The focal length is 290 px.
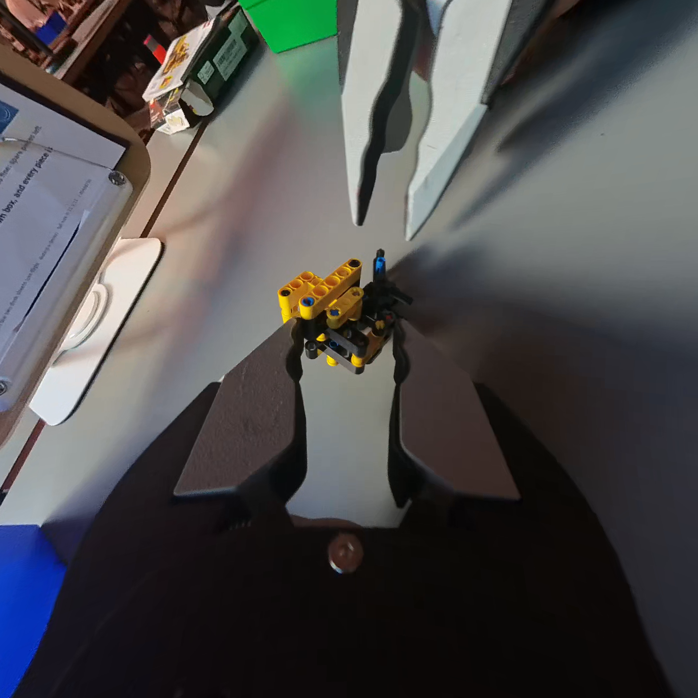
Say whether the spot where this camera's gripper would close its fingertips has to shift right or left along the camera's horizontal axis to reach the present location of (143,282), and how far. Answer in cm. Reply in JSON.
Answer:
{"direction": "left", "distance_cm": 22.5}

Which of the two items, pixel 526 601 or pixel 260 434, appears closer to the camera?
pixel 526 601

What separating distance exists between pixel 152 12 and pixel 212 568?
7.822 feet

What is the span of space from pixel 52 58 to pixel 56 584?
2.14m

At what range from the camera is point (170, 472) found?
6.6 centimetres

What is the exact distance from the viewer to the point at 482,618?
1.69 inches

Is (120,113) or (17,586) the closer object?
(17,586)

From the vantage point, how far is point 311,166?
26.9 centimetres

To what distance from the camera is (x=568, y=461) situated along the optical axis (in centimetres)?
11.7

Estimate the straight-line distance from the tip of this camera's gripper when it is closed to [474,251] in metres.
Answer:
0.09

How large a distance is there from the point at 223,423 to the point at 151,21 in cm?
233.3

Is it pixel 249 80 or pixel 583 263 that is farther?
pixel 249 80

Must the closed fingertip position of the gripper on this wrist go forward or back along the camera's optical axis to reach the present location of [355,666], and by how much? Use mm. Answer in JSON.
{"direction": "back", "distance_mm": 113}

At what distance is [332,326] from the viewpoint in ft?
0.44

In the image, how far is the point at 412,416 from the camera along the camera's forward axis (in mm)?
81

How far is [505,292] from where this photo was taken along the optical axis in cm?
15.2

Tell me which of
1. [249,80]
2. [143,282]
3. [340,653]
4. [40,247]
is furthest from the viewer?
[249,80]

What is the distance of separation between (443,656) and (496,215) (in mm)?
191

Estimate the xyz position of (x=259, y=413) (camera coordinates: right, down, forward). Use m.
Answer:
(-0.025, 0.018, 0.082)

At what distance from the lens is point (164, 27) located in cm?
375.0

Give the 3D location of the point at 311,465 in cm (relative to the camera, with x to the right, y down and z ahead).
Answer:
(-2.1, 6.5, 16.4)

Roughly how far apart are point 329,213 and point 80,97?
26.1 cm

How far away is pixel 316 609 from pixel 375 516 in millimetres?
106

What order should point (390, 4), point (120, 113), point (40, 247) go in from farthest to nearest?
1. point (120, 113)
2. point (40, 247)
3. point (390, 4)

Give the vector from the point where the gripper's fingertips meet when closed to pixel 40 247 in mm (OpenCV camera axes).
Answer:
(-242, -65, 78)

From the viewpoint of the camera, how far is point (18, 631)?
157mm

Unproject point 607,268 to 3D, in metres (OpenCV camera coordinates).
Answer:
(0.120, -0.037, 0.136)
